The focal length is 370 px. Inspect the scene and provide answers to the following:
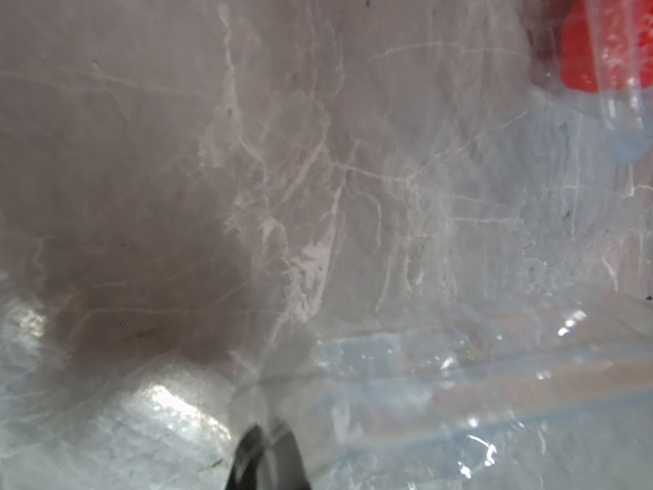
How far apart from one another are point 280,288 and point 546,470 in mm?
185

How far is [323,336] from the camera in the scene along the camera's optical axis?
12.3 centimetres

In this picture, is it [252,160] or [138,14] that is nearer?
[138,14]

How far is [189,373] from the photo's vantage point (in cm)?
10.4

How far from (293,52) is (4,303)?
0.093 meters

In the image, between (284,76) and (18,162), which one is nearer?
(18,162)

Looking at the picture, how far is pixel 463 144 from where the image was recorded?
5.15 inches

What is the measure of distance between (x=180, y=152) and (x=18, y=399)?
0.072 metres

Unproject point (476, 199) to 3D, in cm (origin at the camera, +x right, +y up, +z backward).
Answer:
(5.2, 1.5, -14.0)

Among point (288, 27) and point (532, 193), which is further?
point (532, 193)

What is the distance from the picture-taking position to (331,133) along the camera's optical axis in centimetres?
10.7

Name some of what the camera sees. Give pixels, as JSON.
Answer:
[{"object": "empty container", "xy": [553, 395]}]

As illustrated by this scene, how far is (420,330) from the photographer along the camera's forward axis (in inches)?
5.63

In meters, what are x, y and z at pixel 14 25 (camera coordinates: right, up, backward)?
(-0.065, 0.043, -0.067)

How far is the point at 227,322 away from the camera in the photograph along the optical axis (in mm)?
106

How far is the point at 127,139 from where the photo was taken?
82mm

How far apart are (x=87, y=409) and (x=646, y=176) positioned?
0.232m

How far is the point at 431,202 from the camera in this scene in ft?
0.429
